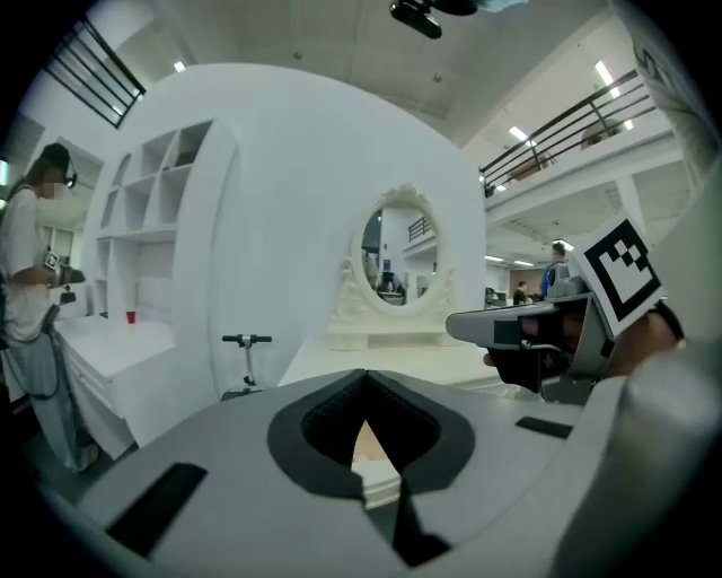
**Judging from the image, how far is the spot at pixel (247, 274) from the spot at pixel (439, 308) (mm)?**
1039 millimeters.

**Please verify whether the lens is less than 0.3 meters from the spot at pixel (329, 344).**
No.

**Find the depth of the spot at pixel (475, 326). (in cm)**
13.4 centimeters.

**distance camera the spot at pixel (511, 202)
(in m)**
2.297 meters.

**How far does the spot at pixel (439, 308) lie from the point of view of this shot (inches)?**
35.3 inches.

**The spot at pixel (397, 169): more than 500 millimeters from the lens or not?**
Yes.

